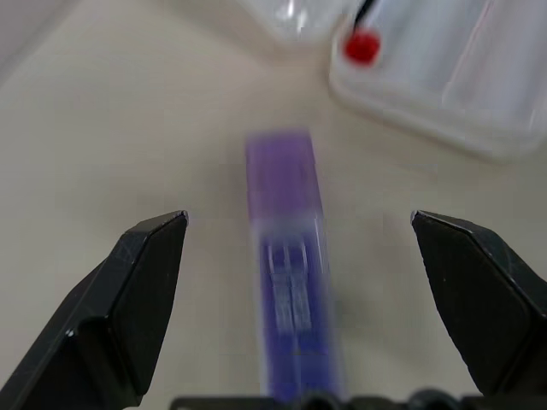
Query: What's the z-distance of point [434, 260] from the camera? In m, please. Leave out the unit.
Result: 0.091
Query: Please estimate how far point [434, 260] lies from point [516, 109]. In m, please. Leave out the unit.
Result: 0.093
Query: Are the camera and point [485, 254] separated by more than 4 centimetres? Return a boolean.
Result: True
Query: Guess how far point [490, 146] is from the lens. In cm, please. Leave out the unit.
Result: 13.3
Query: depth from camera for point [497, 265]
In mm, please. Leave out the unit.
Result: 67
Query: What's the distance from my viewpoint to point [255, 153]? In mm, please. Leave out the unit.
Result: 131
